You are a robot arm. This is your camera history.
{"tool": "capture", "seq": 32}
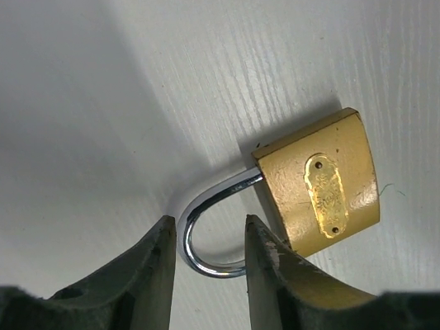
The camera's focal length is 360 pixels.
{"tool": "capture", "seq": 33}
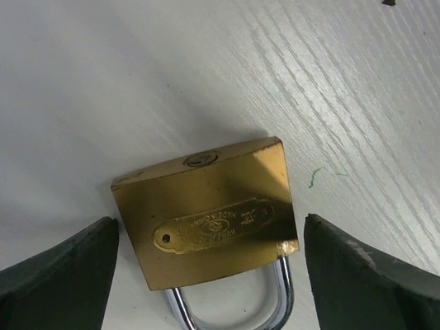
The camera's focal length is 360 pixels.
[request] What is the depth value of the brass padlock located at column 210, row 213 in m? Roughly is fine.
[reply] 0.14 meters
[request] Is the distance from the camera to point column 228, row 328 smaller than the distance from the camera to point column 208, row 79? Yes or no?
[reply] no
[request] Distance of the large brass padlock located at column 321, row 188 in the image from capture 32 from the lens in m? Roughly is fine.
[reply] 0.16 meters
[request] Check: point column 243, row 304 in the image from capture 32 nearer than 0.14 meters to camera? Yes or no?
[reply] no
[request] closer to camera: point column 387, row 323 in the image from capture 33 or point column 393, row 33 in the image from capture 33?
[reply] point column 387, row 323 in the image from capture 33
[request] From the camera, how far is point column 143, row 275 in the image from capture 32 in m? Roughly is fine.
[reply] 0.08 meters
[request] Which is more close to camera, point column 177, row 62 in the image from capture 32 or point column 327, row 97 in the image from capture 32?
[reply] point column 177, row 62 in the image from capture 32
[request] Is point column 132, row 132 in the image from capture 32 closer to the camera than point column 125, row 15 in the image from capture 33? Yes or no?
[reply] no
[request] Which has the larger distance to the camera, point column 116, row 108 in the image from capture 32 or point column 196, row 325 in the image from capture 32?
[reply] point column 196, row 325 in the image from capture 32
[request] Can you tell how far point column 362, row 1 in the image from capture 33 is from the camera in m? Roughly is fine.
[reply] 0.13 meters
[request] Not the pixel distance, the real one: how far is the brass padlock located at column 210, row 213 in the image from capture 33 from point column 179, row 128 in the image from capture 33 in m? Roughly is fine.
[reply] 0.04 meters
